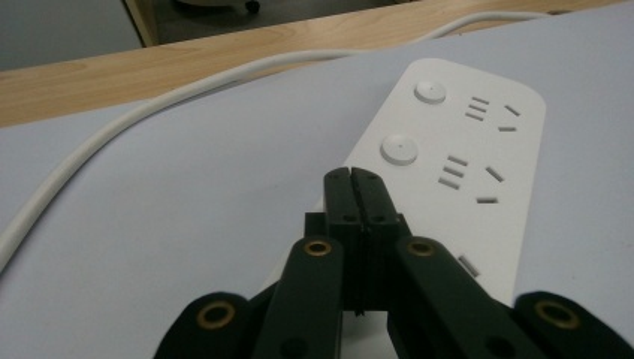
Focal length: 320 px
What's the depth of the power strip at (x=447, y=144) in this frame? Its depth is about 5.2 inches.
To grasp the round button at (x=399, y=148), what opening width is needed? Looks like 0.6 inches.
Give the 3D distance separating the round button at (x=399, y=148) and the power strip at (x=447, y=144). About 0.9 inches, straight-line.
